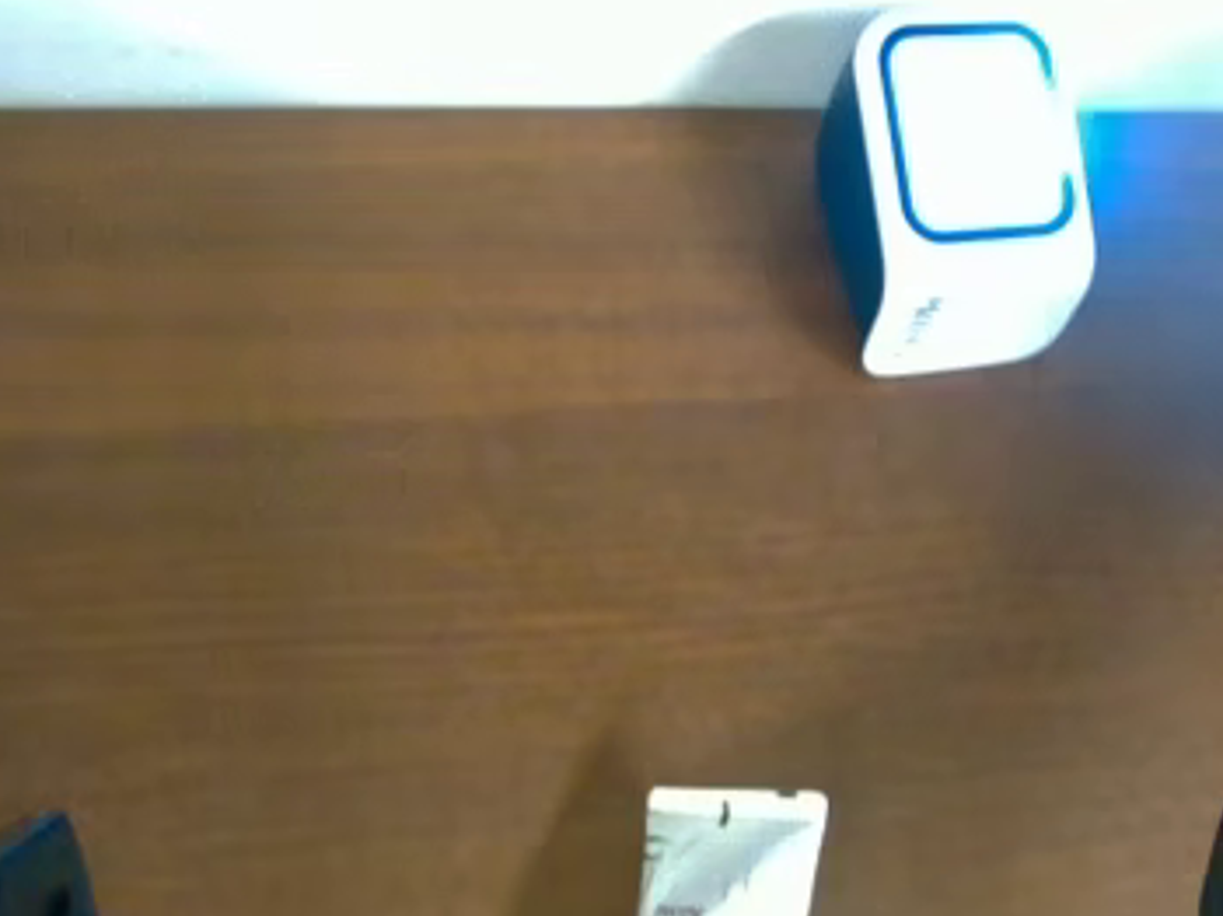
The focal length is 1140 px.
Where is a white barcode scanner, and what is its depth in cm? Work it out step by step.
Location: (952, 183)
Endpoints: (931, 17), (976, 364)
Size in the image = sqrt((976 - 931)^2 + (364 - 17)^2) = 350 px
True size: about 14.1 cm
Depth = focal length * true size / size in the image = 1140 * 14.1 / 350 = 45.9 cm
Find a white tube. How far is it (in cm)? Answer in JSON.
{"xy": [711, 893], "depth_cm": 33.6}
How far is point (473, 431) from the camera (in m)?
0.444
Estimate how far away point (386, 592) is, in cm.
41.2
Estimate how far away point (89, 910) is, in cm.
10.0
